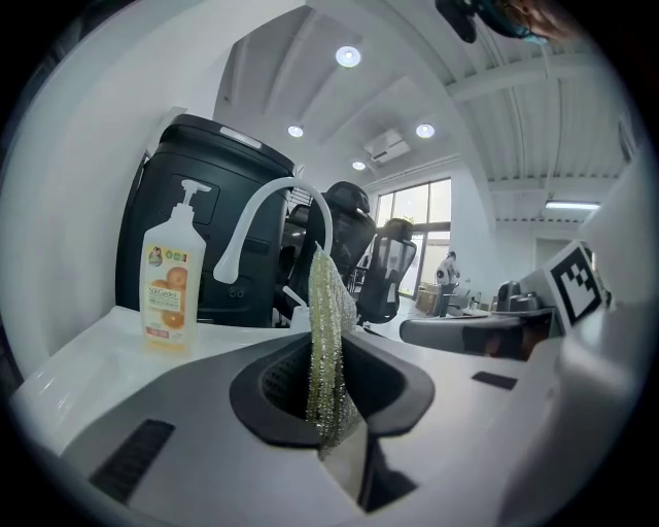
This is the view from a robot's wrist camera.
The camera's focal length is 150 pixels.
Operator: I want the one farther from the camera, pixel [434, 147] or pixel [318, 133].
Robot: pixel [318, 133]
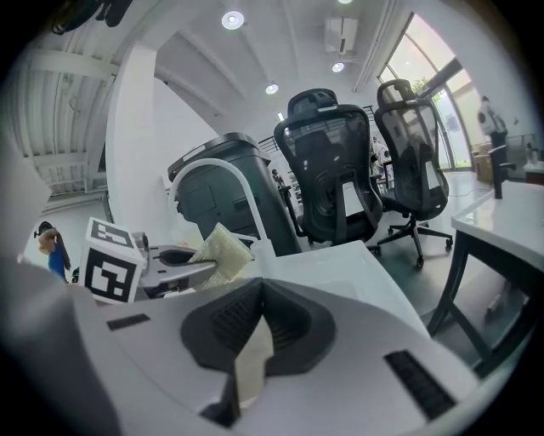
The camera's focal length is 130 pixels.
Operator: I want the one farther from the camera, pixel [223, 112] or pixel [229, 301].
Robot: pixel [223, 112]
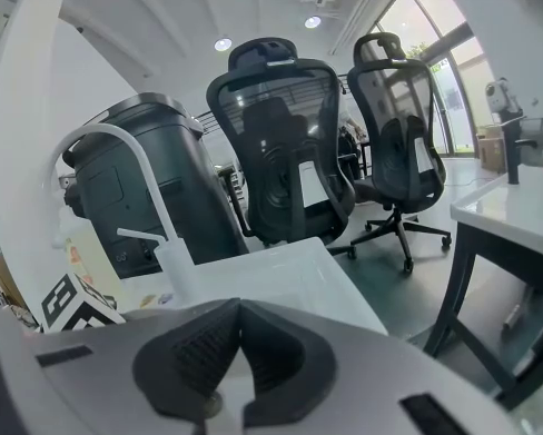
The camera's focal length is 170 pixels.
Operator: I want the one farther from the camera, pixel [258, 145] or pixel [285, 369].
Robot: pixel [258, 145]
